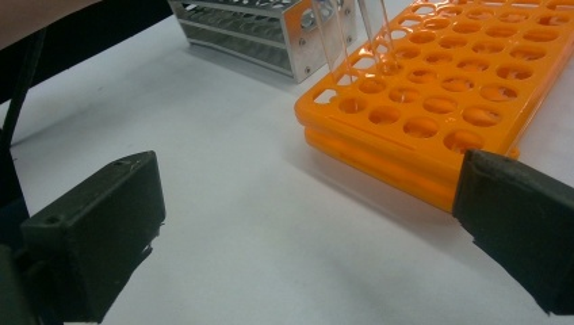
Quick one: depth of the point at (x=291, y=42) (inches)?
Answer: 10.9 in
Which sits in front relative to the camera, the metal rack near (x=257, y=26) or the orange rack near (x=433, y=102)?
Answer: The orange rack
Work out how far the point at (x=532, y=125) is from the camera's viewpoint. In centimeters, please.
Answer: 20.4 cm
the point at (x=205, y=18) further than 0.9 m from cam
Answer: No
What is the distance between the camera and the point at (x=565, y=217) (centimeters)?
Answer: 5.9 cm
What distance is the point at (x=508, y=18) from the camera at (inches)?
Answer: 8.5 in
